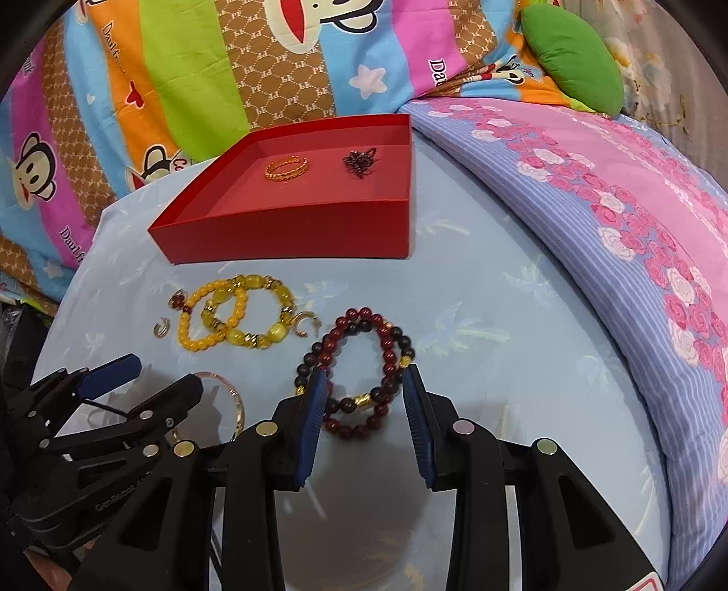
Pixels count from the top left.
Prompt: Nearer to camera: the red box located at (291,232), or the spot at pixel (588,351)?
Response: the spot at pixel (588,351)

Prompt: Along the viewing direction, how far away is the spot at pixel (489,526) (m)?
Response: about 0.041m

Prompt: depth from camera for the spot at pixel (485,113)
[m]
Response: about 0.328m

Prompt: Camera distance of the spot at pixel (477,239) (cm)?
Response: about 21.1cm

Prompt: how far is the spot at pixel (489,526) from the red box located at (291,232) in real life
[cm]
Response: about 20.0cm

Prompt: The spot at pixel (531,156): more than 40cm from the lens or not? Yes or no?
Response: no

